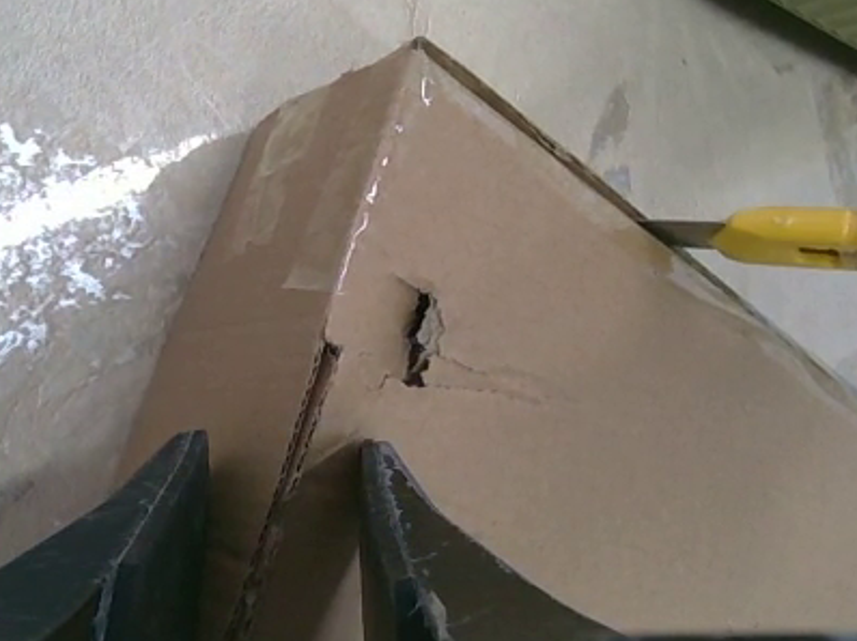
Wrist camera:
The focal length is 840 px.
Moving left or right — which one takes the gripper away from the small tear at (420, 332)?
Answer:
Left.
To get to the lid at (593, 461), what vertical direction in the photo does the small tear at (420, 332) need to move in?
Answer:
Down.
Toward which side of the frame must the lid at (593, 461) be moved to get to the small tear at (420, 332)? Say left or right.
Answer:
Left.
